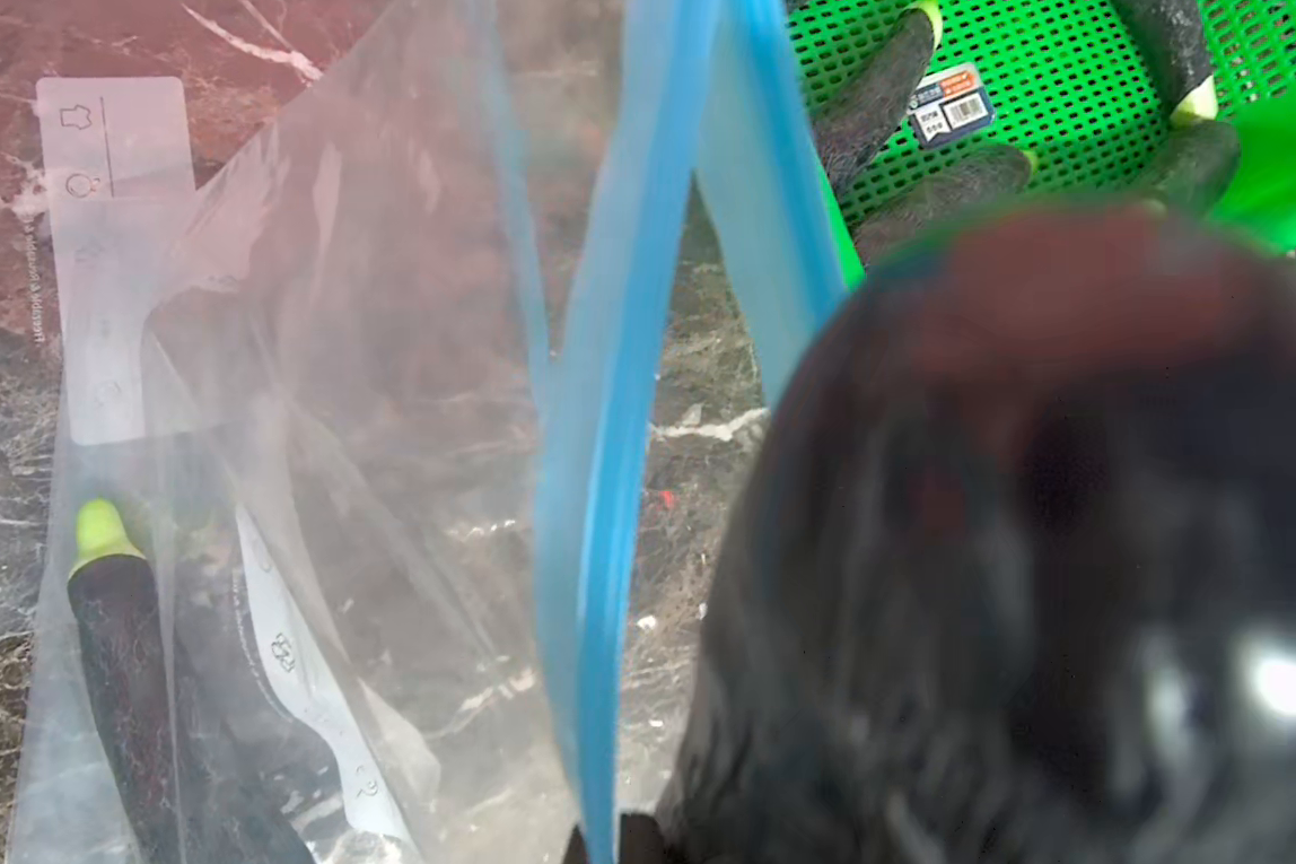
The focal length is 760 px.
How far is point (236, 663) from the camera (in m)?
0.290
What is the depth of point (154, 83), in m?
0.312
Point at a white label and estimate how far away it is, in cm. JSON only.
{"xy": [112, 123], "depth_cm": 30.6}
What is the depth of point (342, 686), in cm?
29.8
